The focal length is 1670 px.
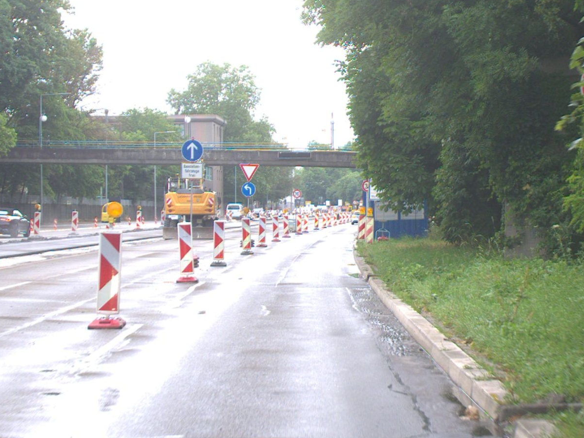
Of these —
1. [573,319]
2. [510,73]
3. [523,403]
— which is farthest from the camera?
[510,73]

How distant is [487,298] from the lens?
72.7 feet

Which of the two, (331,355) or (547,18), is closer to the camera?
(331,355)

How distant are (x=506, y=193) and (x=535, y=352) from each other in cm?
2715

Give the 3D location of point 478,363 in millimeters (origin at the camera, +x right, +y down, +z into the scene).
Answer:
(1702, 1306, 15258)

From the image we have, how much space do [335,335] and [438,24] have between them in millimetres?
14006

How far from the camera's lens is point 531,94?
33.1 meters

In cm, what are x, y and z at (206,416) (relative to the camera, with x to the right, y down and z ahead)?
(-63, 144, 1225)

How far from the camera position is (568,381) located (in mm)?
12589

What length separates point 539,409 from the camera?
1177 cm

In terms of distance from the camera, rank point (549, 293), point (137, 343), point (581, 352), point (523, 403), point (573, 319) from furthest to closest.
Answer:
point (549, 293)
point (137, 343)
point (573, 319)
point (581, 352)
point (523, 403)

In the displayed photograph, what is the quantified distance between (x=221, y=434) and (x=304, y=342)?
7.80 m

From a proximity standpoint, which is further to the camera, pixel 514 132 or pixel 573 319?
pixel 514 132

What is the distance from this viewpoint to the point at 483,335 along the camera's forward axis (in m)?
17.6

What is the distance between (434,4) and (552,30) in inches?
94.3

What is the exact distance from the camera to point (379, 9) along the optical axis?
33.2 metres

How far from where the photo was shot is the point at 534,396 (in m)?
12.1

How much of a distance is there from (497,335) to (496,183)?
25.1 metres

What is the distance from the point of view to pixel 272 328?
2118cm

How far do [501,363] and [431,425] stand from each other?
335 centimetres

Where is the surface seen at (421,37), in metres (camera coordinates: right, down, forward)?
(2.76, -3.82, 35.55)

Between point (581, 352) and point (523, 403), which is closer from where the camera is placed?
point (523, 403)

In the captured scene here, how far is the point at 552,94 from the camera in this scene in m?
33.7
